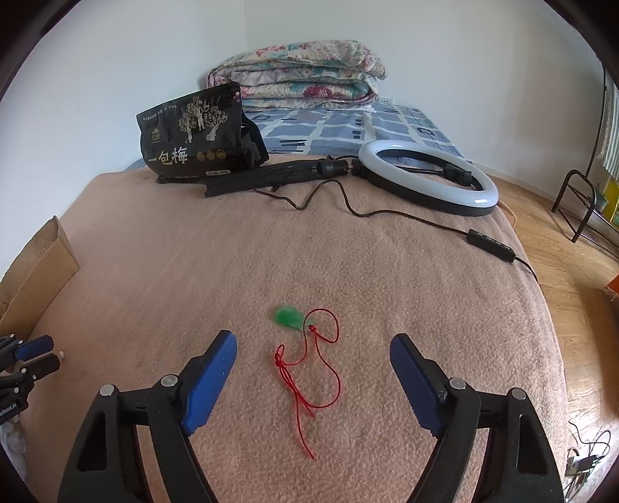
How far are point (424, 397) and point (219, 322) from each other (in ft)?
0.52

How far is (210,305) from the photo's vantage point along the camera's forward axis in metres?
0.19

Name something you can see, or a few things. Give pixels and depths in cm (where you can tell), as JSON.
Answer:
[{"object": "ring light", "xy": [430, 176]}, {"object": "folded quilt", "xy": [302, 77], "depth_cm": 72.3}, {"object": "red cord", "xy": [309, 349]}]

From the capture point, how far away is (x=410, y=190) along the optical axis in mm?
277

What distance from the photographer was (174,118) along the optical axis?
27.9 cm

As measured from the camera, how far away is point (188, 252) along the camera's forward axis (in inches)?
9.33

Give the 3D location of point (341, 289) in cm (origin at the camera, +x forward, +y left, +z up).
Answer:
(19.8, -2.5, -1.7)

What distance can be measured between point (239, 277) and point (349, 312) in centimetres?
10.2

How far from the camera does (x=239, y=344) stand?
16.5cm

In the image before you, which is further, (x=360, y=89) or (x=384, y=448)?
(x=360, y=89)

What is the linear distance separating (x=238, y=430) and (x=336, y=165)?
1.112 feet

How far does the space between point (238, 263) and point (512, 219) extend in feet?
1.41

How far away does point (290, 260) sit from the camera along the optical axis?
22.3cm

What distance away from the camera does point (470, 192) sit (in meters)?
0.26

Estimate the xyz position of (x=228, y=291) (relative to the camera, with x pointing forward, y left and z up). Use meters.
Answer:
(0.200, 0.073, -0.020)

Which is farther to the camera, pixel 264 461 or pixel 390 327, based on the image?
pixel 390 327

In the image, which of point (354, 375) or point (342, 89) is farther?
point (342, 89)

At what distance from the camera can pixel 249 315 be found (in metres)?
0.18
